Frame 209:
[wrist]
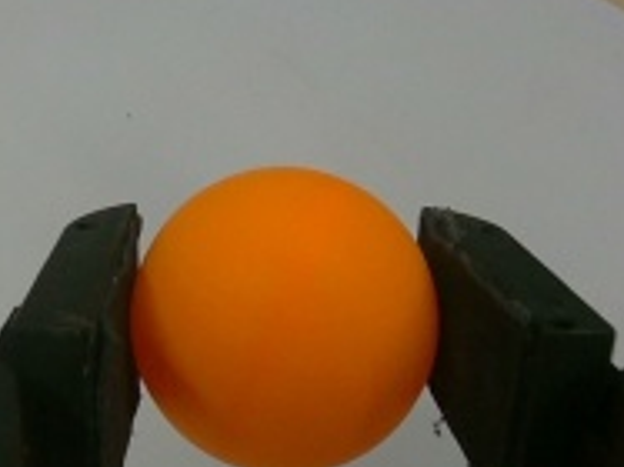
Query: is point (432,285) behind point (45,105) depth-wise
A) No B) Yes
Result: A
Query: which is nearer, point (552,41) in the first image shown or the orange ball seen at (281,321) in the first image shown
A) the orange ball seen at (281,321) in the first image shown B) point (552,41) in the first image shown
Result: A
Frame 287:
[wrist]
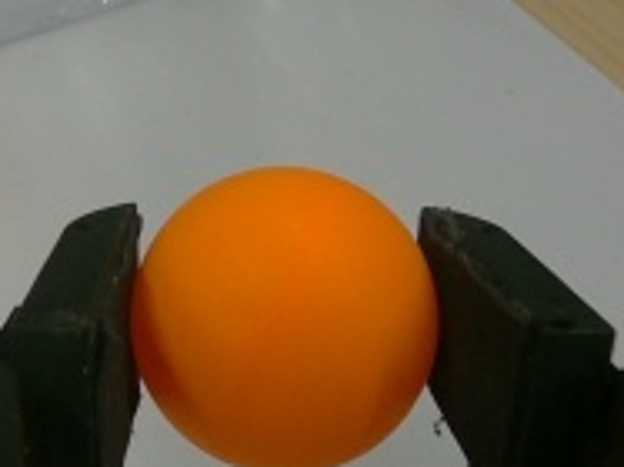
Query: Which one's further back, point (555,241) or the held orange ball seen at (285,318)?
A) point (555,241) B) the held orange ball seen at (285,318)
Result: A
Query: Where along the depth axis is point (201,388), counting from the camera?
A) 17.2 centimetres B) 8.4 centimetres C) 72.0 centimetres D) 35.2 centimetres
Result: B
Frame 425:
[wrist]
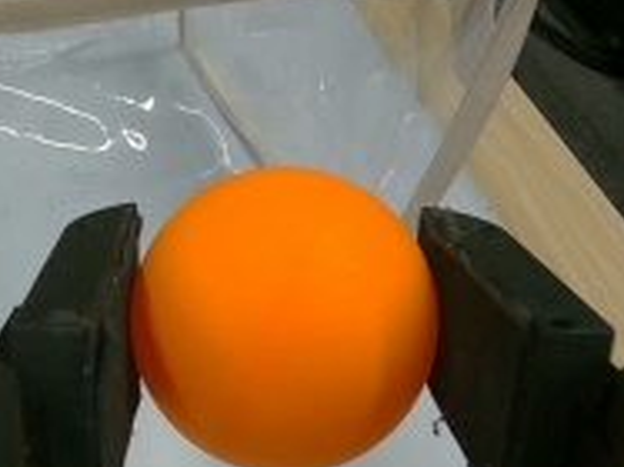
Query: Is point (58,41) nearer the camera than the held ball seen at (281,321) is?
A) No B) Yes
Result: A
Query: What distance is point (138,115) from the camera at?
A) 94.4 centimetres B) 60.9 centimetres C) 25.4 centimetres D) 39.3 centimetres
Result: D
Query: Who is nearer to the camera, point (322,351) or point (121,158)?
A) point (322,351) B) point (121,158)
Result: A
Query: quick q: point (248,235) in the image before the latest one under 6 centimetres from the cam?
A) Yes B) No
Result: B
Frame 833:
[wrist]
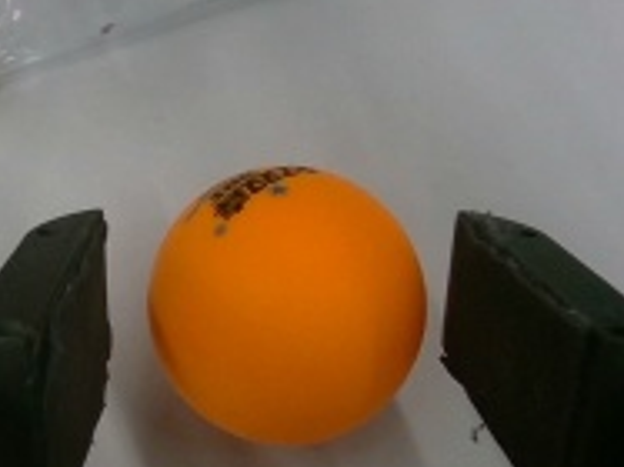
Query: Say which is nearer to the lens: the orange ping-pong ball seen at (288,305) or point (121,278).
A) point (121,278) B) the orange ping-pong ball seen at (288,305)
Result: B
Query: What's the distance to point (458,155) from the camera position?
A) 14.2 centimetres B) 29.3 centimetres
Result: A
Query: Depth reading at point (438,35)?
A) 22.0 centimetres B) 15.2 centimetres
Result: B
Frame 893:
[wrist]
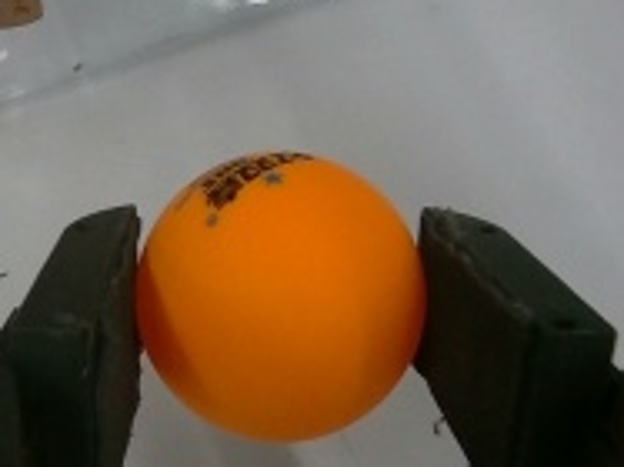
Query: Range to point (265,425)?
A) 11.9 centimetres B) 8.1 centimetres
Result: B
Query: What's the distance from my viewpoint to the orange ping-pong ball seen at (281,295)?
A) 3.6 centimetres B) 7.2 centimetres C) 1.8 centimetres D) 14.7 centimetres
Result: B
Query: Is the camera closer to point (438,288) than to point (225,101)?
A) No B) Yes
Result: B
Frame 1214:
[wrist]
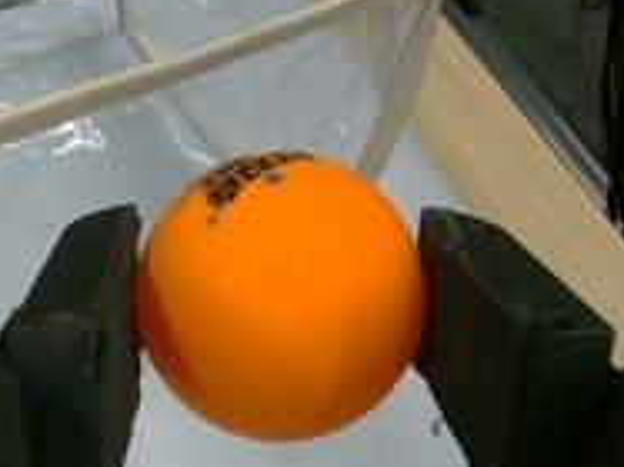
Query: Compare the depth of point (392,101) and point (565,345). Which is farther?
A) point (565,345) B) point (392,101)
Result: B
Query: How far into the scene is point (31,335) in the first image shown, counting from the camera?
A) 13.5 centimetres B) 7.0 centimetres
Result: B
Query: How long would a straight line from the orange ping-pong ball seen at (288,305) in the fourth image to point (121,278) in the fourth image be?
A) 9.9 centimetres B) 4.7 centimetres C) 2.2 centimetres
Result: B
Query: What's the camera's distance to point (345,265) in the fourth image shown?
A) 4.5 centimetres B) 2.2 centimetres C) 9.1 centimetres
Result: C
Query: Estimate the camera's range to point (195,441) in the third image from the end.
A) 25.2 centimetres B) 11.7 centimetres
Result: B
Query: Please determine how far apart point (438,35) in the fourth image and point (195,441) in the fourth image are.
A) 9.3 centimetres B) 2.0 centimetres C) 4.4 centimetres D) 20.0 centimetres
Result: A
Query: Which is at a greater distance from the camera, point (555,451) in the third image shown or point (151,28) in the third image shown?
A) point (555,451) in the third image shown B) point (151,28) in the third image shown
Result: B
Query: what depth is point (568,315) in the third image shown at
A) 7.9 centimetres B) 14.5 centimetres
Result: A
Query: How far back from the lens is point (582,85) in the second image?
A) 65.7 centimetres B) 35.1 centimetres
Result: B
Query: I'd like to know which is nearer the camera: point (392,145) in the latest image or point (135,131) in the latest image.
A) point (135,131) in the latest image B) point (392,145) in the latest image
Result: B
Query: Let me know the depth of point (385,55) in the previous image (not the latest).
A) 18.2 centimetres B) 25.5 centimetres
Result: A
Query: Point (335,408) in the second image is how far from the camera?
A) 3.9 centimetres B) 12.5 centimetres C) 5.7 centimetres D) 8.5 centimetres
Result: D
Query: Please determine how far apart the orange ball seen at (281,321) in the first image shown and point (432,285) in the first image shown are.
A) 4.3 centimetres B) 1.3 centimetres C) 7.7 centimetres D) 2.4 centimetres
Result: D
